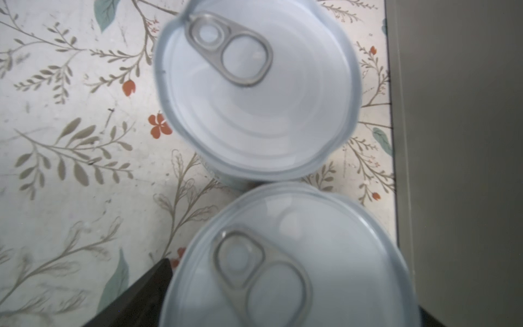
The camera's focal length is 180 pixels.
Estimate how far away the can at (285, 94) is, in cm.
6.5
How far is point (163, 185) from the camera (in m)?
0.111
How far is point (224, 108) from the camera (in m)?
0.063
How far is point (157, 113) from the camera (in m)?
0.118
